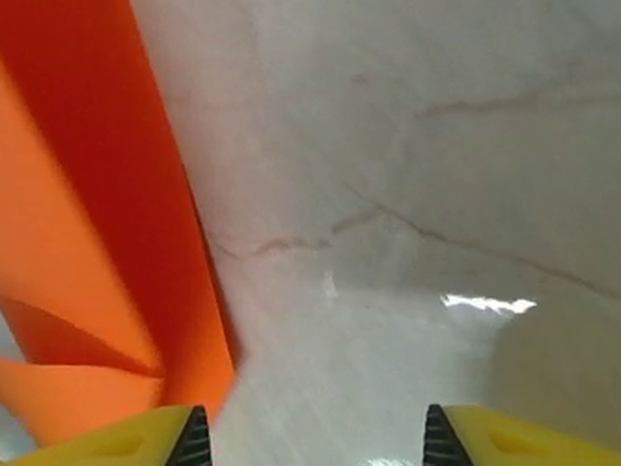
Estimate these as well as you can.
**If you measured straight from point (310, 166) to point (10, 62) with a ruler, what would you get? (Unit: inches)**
The 3D distance between point (310, 166) and point (10, 62) comes to 2.7 inches.

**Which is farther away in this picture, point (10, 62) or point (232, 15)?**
Out of point (10, 62) and point (232, 15), the one further from the camera is point (10, 62).

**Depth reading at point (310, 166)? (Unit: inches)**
Point (310, 166) is at a depth of 3.9 inches.

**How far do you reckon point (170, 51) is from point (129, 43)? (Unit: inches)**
Point (129, 43) lies at a distance from point (170, 51) of about 0.4 inches.

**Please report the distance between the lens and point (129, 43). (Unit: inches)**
From where the picture was taken, point (129, 43) is about 4.5 inches away.

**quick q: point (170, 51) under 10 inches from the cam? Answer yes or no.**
Yes.

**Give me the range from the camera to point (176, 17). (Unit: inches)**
Seen from the camera, point (176, 17) lies at a depth of 4.1 inches.

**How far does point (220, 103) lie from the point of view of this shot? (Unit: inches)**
The distance from the camera to point (220, 103) comes out to 4.2 inches.

